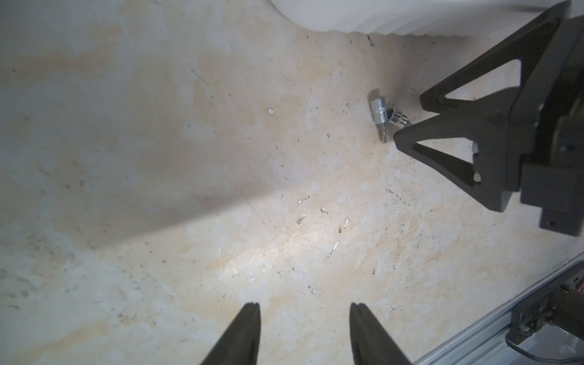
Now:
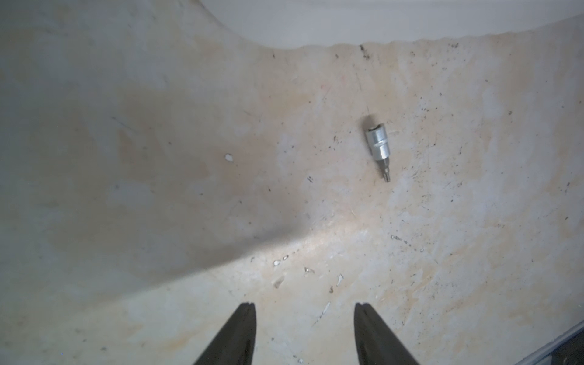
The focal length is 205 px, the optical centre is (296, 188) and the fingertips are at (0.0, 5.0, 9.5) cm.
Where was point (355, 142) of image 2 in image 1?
[362, 109]
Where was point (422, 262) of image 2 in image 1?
[410, 214]
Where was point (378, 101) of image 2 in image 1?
[379, 79]
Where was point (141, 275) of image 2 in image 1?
[199, 201]
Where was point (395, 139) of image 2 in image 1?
[391, 109]
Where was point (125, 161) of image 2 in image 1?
[197, 106]
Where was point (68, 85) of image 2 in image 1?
[165, 43]
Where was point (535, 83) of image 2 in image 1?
[491, 77]
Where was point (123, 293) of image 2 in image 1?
[184, 215]
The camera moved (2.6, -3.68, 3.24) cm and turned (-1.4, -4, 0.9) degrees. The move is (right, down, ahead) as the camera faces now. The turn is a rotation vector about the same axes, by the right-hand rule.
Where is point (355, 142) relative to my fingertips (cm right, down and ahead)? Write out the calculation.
Same point in image 1: (362, 109)
Lens distortion: small
Corrected for the turn = (362, 109) rotated by (1.4, 4, -0.9) degrees = (378, 100)
Parallax in y = 100 − 142 = -42 px
Pixels from centre = 100 − 188 = -88 px
Depth = (focal length × move down − pixels from centre × move ahead) ÷ parallax = (205 × (-3.68) − (-88) × 3.24) ÷ (-42) = (-754.4 − (-285.12)) ÷ (-42) = -469.28 ÷ (-42) = 11.2 cm
Right of the camera = (x − centre x) × depth ÷ focal length = (355 − 296) × 11.2 ÷ 205 = 3.2 cm
Down from the camera = (y − centre y) × depth ÷ focal length = (142 − 188) × 11.2 ÷ 205 = -2.5 cm
Offset = (right, down, depth) − fingertips = (3.2, -2.5, 11.2) − (0.0, 5.0, 9.5) = (3.2, -7.5, 1.7) cm
Between the fingers? no
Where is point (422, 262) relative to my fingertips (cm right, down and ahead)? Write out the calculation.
Same point in image 1: (410, 214)
Lens distortion: small
Corrected for the turn = (410, 214) rotated by (1.4, 4, -0.9) degrees = (430, 208)
Parallax in y = 208 − 262 = -54 px
Pixels from centre = 208 − 188 = 20 px
Depth = (focal length × move down − pixels from centre × move ahead) ÷ parallax = (205 × (-3.68) − 20 × 3.24) ÷ (-54) = (-754.4 − 64.8) ÷ (-54) = -819.2 ÷ (-54) = 15.2 cm
Right of the camera ≈ 9.4 cm
Down from the camera ≈ 5.1 cm
Offset = (right, down, depth) − fingertips = (9.4, 5.1, 15.2) − (0.0, 5.0, 9.5) = (9.4, 0.1, 5.7) cm
Between the fingers? no
